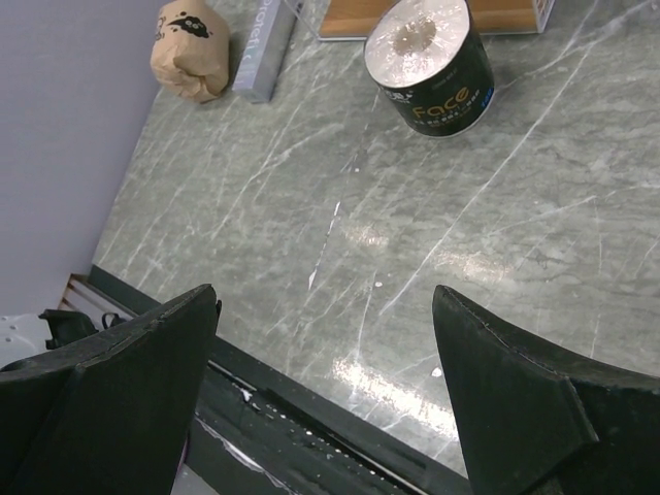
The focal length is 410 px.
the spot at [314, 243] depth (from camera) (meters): 0.492
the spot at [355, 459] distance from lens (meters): 0.400
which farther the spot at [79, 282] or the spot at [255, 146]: spot at [79, 282]
